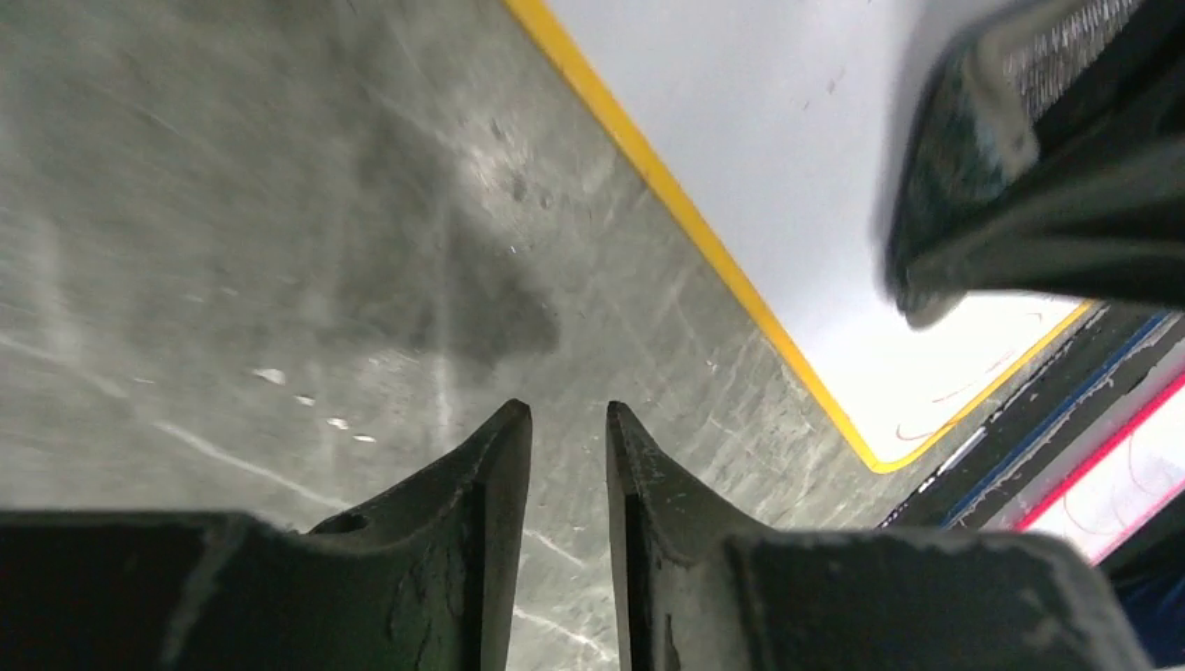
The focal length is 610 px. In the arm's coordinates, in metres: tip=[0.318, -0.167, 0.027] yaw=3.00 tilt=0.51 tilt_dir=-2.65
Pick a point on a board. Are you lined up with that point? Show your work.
Board: pixel (783, 126)
Going straight down, the gripper lands at: (538, 365)
Error right in the picture ≈ 0.066 m
Error up in the picture ≈ 0.058 m
Picture right, in the arm's axes = (cos(yaw), sin(yaw)) = (cos(3.00), sin(3.00)) = (-0.990, 0.141)
Picture up, in the arm's axes = (-sin(yaw), cos(yaw)) = (-0.141, -0.990)
Move = error right * picture right + error up * picture up = 0.066 * (-0.990, 0.141) + 0.058 * (-0.141, -0.990) = (-0.074, -0.048) m
Target = tip + move = (0.318, -0.167) + (-0.074, -0.048) = (0.244, -0.215) m
Length of the move = sqrt((-0.074)^2 + (-0.048)^2) = 0.088 m
Lined up (within 0.02 m)? 0.088 >= 0.02, so no
